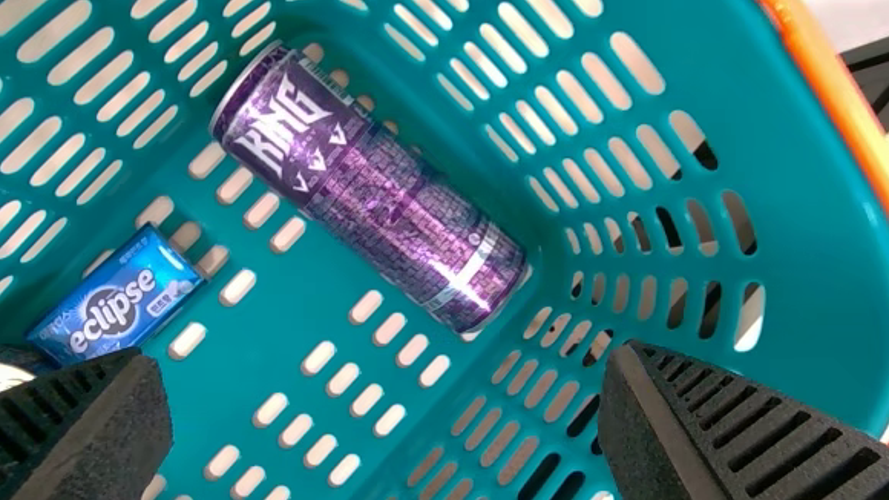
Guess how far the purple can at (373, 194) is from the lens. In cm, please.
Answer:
26.4 centimeters
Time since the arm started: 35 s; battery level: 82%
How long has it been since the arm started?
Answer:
It has been 35 s since the arm started.
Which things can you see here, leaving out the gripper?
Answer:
Purple can, blue Eclipse pack, teal basket
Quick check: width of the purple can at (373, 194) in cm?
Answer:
5.2 centimeters
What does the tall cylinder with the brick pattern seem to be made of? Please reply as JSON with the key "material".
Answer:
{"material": "metal"}
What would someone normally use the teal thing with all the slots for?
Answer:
It is normally used for holding and carrying items, such as shopping.
